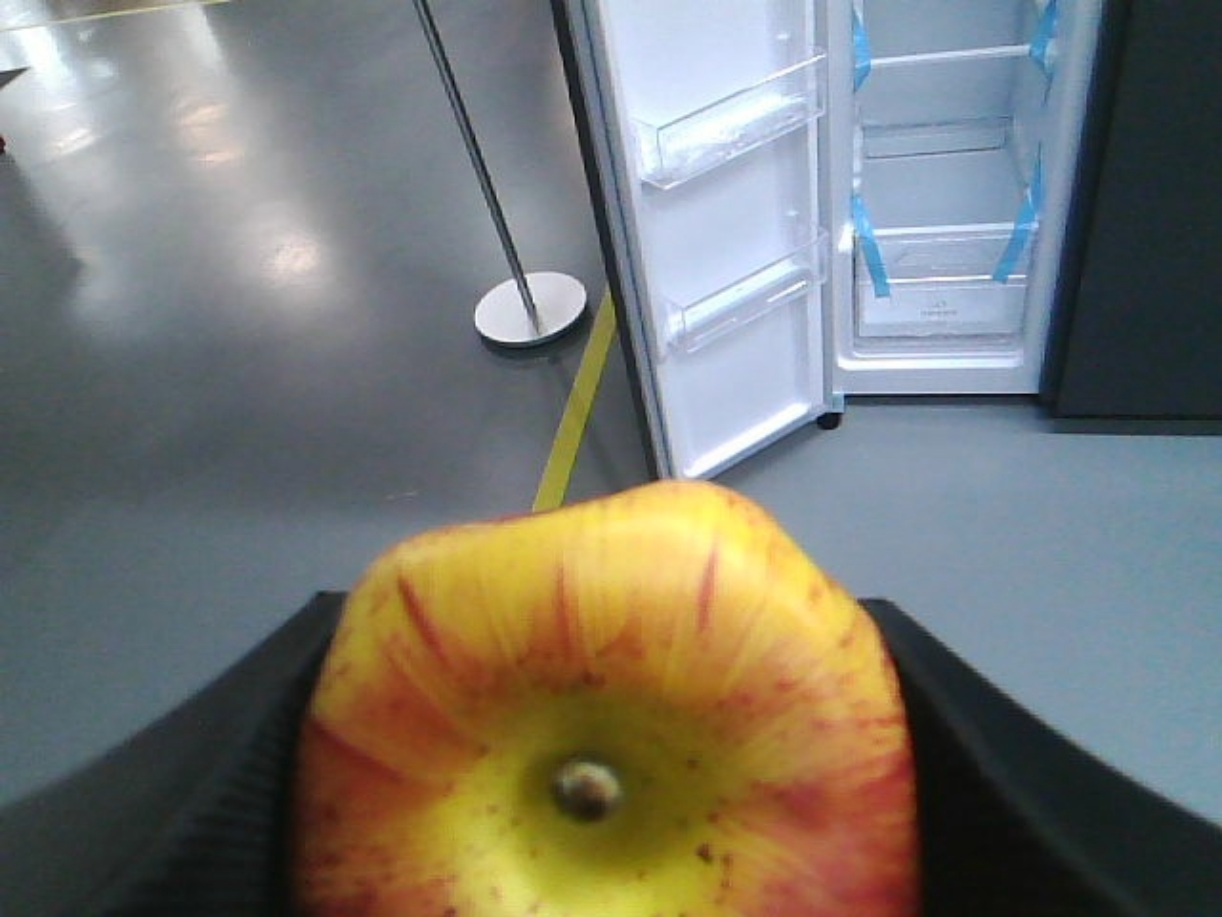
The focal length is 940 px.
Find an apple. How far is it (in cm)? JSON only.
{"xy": [600, 707], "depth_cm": 9.0}
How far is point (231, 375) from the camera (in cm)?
229.8
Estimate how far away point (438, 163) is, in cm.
296.3
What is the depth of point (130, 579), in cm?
183.5
